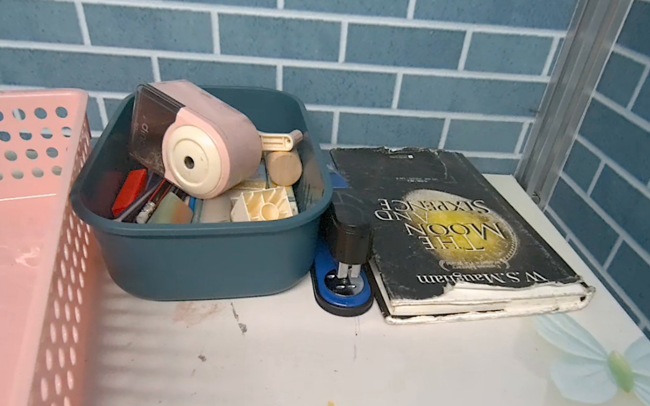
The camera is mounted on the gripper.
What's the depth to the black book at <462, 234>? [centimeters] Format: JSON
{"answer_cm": 34.7}
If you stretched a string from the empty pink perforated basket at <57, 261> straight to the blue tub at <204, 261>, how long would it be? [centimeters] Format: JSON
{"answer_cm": 8.9}
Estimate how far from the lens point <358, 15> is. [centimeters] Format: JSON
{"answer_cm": 43.4}
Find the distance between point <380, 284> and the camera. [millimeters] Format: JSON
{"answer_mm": 292}
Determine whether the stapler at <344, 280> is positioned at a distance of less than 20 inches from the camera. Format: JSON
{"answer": true}
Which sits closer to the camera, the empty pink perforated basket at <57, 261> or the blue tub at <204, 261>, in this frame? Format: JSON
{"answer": "empty pink perforated basket"}
